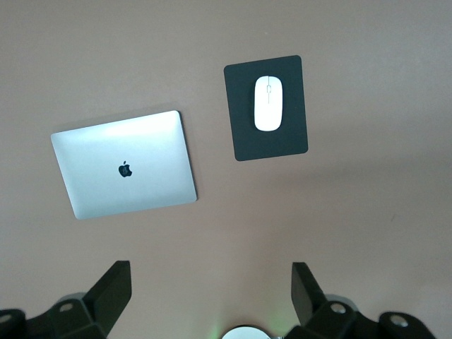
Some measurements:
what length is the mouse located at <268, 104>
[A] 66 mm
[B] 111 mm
B
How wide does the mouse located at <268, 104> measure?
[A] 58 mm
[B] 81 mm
A
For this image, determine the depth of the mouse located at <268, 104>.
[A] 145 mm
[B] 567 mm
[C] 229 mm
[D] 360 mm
B
